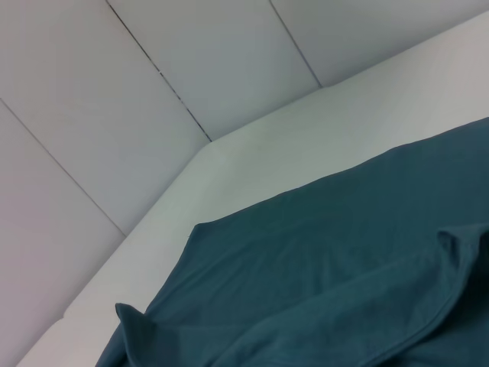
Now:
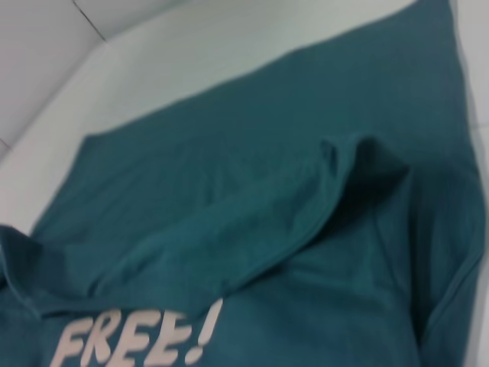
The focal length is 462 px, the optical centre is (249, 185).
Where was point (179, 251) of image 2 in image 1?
[291, 337]
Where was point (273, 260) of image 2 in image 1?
[392, 351]
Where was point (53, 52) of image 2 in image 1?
[167, 151]
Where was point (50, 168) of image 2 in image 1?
[162, 254]
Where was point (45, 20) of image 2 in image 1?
[163, 124]
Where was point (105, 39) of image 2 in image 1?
[211, 140]
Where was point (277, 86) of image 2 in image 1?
[382, 181]
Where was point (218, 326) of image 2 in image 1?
out of view
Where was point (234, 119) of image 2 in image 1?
[340, 211]
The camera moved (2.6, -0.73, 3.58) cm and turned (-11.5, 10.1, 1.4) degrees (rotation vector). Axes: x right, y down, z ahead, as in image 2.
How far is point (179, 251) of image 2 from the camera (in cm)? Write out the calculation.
In image 1: (291, 337)
Lens distortion: small
With the camera's turn undone = (291, 337) rotated by (11.5, -10.1, -1.4) degrees = (211, 239)
Disparity in x = 211 - 179 = 32 px
Pixels from centre = 211 - 249 = -38 px
Depth = (focal length · move right - pixels from centre · move ahead) / disparity = (462 · 2.6 - (-38) · 3.58) / 32 = (1201.2 - (-136.04)) / 32 = 1337.24 / 32 = 41.8 cm
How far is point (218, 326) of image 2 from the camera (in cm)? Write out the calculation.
In image 1: out of view, so can't triangulate
Estimated depth ≈ 32.7 cm
